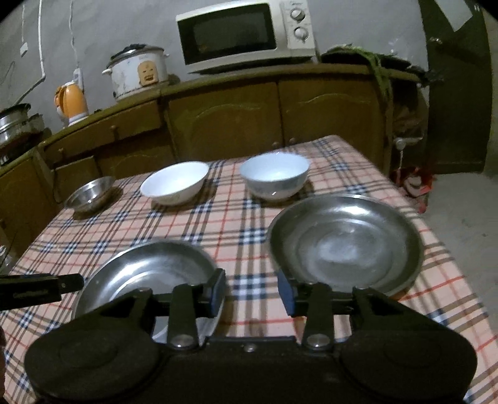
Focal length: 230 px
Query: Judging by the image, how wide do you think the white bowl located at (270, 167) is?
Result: 10.4 centimeters.
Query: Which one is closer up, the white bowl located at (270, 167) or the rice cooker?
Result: The white bowl.
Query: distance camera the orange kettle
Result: 73.8 centimeters.
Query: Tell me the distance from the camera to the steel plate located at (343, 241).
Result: 30.2 centimeters.
